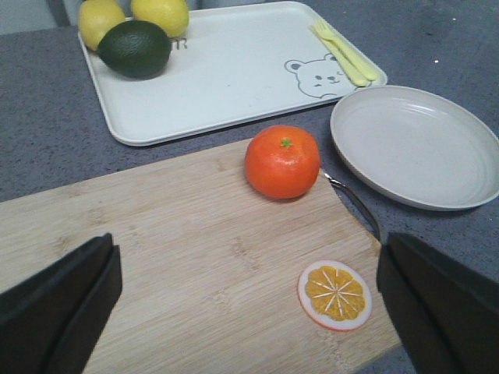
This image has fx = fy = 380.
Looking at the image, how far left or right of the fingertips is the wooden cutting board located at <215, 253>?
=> Around 1.0 inches to the left.
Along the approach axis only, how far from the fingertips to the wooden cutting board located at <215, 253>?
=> Looks like 7.0 inches.
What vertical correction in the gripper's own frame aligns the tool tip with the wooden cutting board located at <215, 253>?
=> It's 4.1 inches down.
